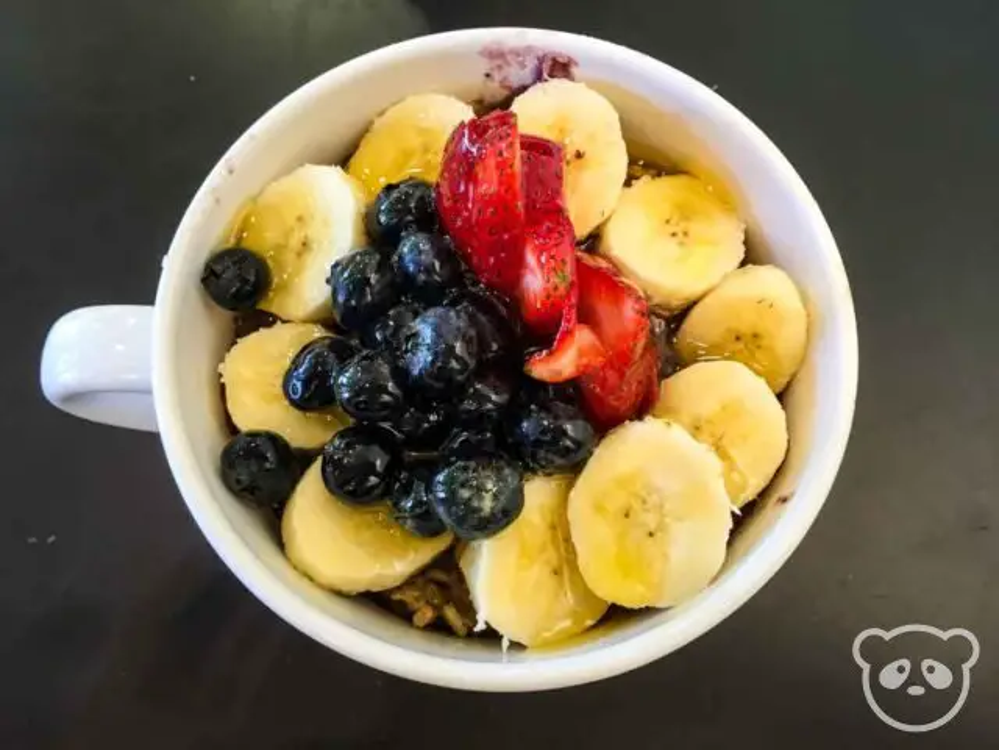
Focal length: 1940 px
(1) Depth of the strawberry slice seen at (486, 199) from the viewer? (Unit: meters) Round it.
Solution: 0.33
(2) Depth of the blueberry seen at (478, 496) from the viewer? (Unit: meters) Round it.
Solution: 0.32
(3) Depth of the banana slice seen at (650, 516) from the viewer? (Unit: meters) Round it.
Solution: 0.34
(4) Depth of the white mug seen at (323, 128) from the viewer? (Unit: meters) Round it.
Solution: 0.37
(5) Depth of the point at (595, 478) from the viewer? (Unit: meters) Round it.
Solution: 0.34
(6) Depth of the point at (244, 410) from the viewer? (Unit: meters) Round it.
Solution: 0.35
